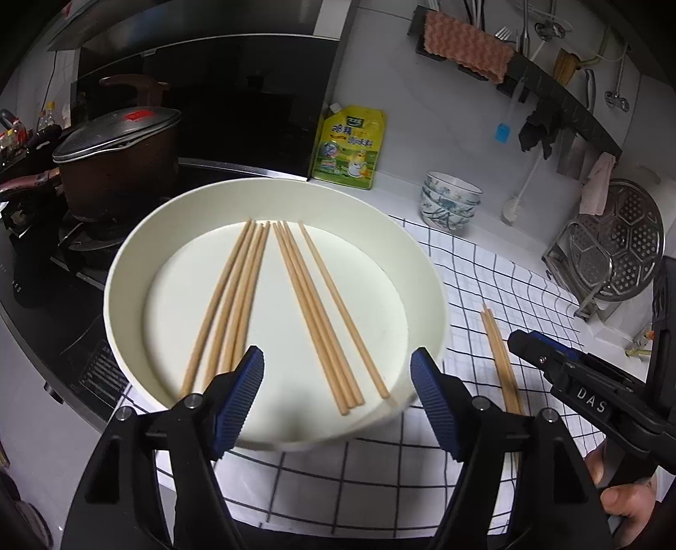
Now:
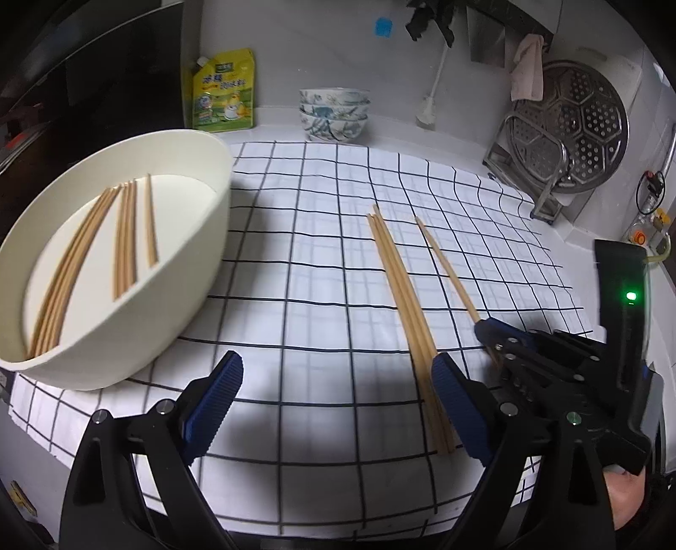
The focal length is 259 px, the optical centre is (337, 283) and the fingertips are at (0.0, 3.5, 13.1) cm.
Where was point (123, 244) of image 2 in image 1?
[308, 300]
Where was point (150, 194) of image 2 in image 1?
[315, 250]
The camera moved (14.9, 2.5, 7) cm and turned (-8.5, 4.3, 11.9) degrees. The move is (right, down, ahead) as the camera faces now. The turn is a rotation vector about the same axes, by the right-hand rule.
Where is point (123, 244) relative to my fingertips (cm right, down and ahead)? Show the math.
Same point in image 1: (308, 300)
Lens distortion: too large to triangulate
Depth by eye ≈ 16.8 cm
Right of the camera ≈ -18.9 cm
Down from the camera ≈ -3.4 cm
From the fingertips = (right, down, depth) − fingertips = (-18.9, -3.4, 16.8) − (0.0, 3.5, 13.1) = (-18.9, -6.9, 3.7) cm
Between the fingers? no
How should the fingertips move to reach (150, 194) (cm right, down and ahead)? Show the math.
Same point in image 1: (315, 250)
Lens distortion: too large to triangulate
Depth by eye ≈ 21.9 cm
Right of the camera ≈ -20.7 cm
Down from the camera ≈ -9.9 cm
From the fingertips = (right, down, depth) − fingertips = (-20.7, -9.9, 21.9) − (0.0, 3.5, 13.1) = (-20.7, -13.4, 8.8) cm
Between the fingers? no
